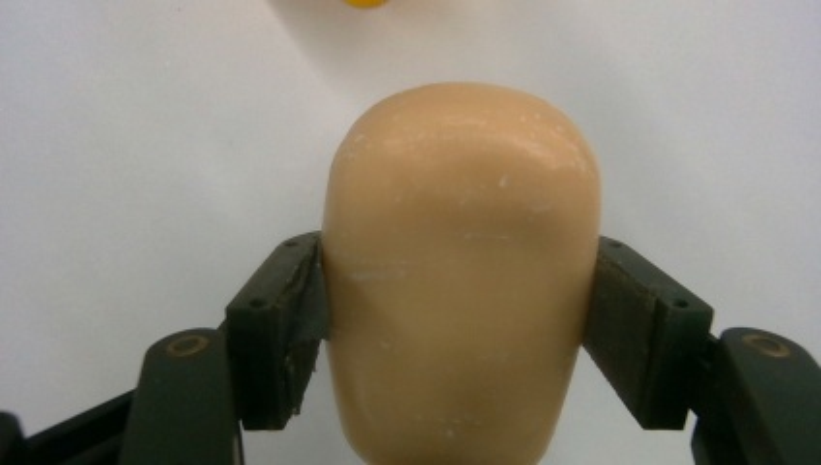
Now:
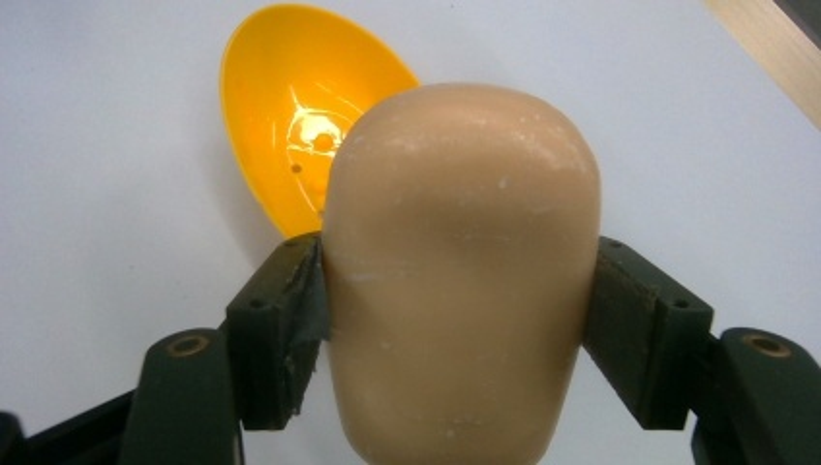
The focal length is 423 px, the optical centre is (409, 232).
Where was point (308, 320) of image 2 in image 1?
on the gripper
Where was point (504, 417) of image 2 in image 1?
moved
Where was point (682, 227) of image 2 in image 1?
out of view
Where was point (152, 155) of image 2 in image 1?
out of view
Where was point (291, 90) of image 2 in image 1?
out of view
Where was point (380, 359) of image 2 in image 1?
moved
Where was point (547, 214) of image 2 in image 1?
moved
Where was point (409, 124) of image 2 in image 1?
moved
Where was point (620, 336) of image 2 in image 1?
on the gripper
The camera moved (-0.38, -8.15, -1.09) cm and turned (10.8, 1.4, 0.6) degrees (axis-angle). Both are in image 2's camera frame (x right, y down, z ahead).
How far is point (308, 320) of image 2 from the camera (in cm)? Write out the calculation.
Same point in image 1: it moves with the camera, so can't triangulate
Depth by eye ≈ 8.5 cm
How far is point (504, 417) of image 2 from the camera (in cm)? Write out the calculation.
Same point in image 1: it moved, so can't triangulate
Depth by eye ≈ 8.8 cm
